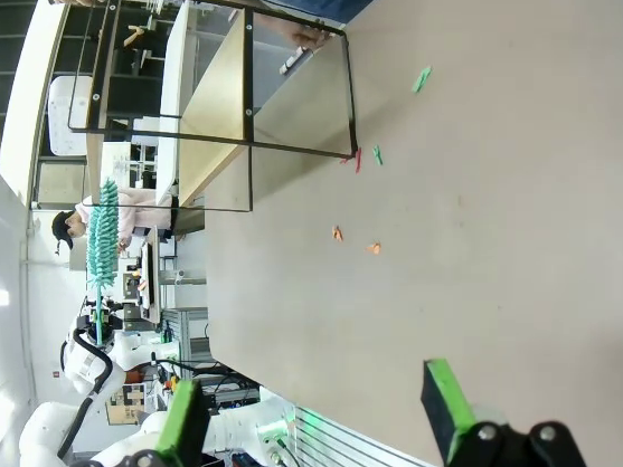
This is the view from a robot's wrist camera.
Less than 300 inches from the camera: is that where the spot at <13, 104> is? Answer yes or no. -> yes
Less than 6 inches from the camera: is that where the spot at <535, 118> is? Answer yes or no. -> no
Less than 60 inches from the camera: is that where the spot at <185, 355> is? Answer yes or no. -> no
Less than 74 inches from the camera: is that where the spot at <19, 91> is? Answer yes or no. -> no
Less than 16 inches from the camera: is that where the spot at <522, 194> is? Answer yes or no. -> yes
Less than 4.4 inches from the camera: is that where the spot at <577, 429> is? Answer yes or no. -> no
